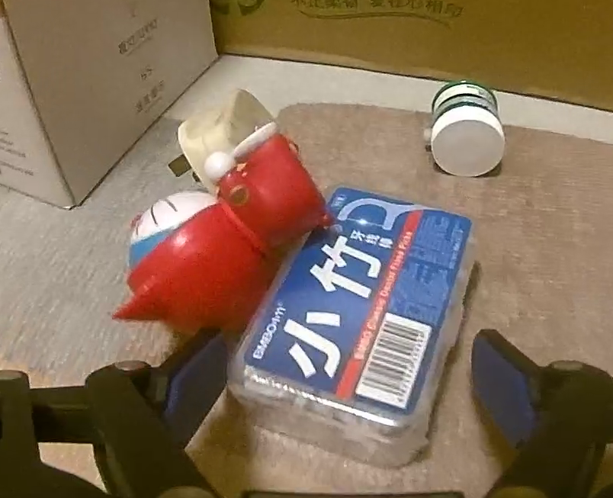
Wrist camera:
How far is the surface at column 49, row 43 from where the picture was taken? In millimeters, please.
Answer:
187 mm
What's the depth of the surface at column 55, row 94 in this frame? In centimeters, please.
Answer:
19.9 cm
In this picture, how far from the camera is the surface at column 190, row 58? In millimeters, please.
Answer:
279 mm
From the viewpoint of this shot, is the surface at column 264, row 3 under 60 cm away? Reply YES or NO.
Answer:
YES
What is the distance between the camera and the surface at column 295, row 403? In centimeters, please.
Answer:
14.7 cm
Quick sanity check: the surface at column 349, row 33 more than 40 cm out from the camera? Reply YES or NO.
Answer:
NO
